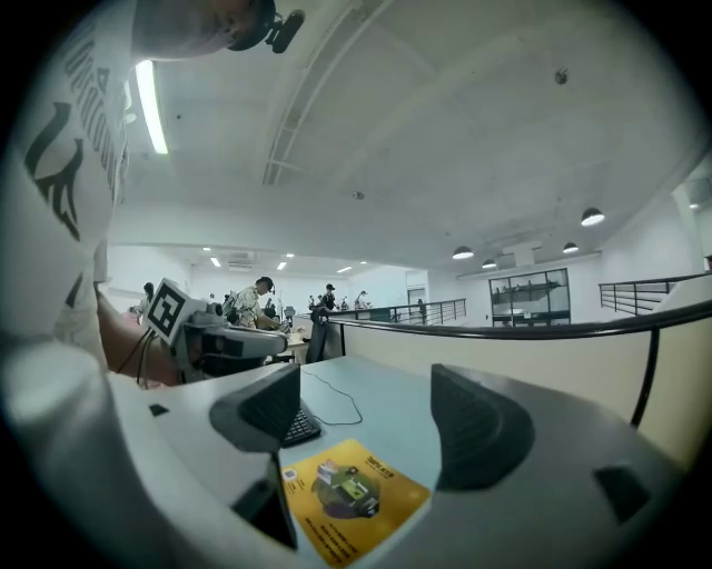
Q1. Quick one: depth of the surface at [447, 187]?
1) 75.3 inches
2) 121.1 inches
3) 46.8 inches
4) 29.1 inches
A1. 2

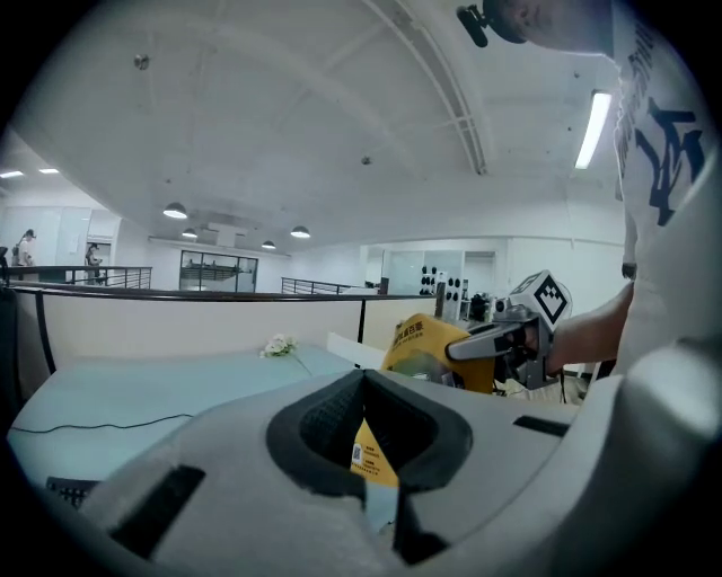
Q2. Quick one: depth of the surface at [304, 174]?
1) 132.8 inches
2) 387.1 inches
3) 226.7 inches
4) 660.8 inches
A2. 1

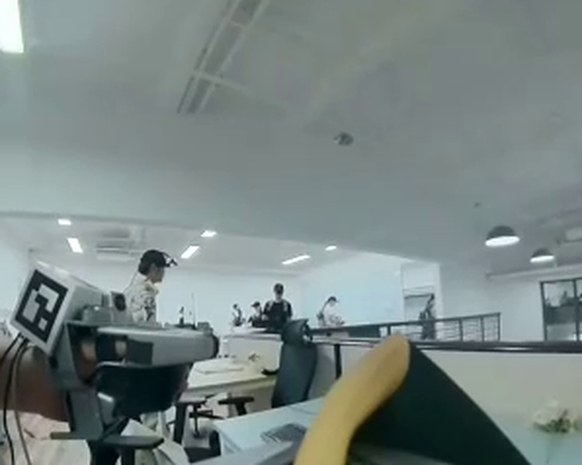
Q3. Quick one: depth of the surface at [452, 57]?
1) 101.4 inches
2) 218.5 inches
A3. 1

